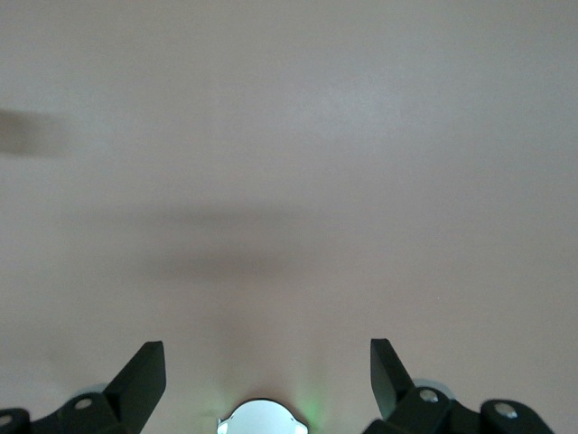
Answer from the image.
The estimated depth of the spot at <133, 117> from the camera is sixty-two centimetres.
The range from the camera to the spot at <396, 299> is sixty-eight centimetres.
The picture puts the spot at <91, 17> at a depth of fifty-nine centimetres.
